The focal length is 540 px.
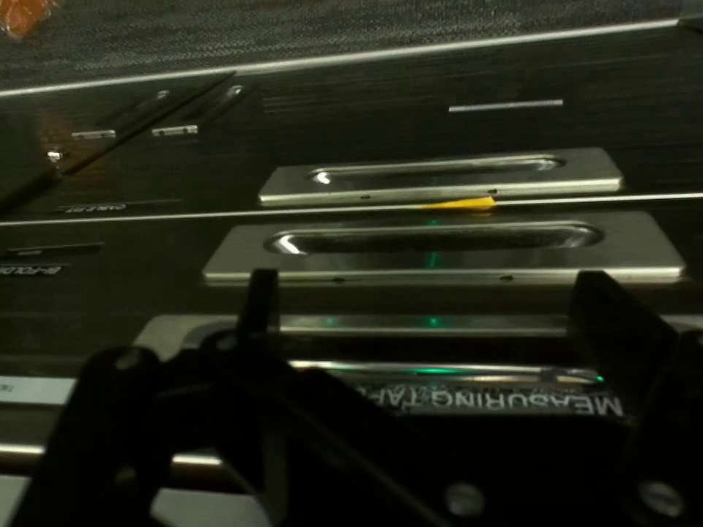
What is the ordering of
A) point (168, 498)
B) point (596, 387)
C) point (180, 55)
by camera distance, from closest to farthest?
point (168, 498) < point (596, 387) < point (180, 55)

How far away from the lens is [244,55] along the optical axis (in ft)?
3.408

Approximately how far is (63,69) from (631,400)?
1.238 metres

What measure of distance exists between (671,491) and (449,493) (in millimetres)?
28

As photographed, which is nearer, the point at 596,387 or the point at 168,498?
the point at 168,498

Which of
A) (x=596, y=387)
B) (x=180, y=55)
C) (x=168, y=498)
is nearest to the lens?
(x=168, y=498)

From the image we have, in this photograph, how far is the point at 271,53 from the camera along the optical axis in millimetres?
1031

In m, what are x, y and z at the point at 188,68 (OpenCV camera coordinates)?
(-0.325, -0.389, 1.060)

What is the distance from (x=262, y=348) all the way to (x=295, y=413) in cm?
3.2

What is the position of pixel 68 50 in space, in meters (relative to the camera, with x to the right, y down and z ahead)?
(-0.572, -0.430, 1.065)

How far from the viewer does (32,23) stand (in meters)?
1.044

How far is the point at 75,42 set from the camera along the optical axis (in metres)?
1.053

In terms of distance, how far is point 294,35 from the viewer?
100.9cm

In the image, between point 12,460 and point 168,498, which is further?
point 12,460

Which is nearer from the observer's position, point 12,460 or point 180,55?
point 12,460

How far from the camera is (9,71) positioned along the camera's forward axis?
109.9 cm

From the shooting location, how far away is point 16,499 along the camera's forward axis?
0.499 feet

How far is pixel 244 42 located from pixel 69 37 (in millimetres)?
357

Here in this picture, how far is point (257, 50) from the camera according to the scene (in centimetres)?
103.0

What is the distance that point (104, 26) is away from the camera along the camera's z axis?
1033 mm

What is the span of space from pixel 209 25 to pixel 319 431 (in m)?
1.082

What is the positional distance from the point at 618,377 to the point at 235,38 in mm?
1037

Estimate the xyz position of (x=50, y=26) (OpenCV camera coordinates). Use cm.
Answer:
(-59.5, -46.9, 104.2)
